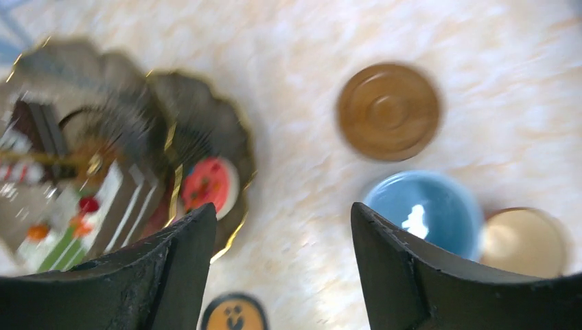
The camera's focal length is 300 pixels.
The estimated width of the round brown wooden coaster at <388, 106> is 10.5 centimeters.
Measured from the camera, the closer of the light blue mug at <418, 199> and the round brown wooden coaster at <388, 106> is the light blue mug.
